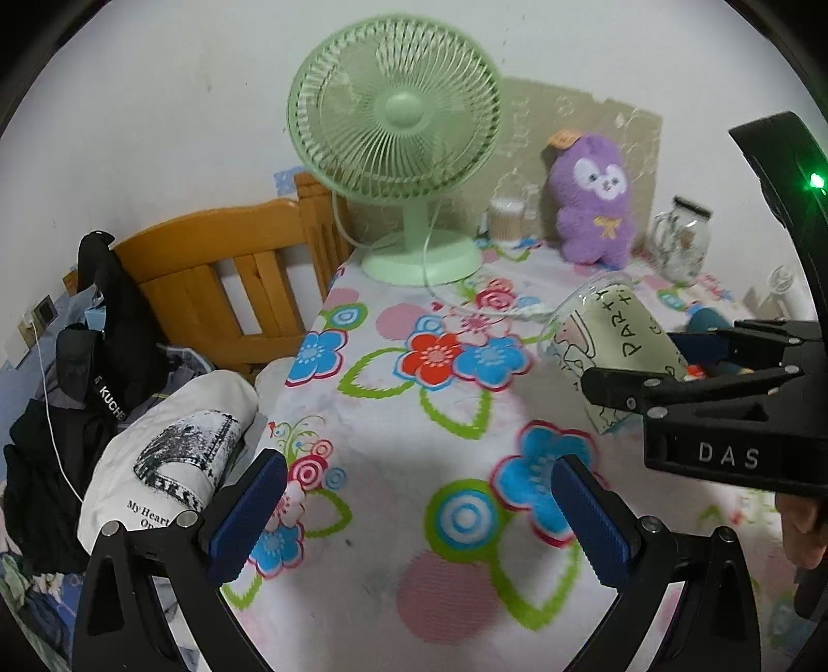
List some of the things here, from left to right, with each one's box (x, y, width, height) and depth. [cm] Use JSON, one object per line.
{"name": "wooden chair", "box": [114, 173, 238, 203], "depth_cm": 49.6}
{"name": "cotton swab container", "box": [487, 197, 39, 50], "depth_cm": 44.0}
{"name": "purple plush toy", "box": [548, 132, 88, 137], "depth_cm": 35.9}

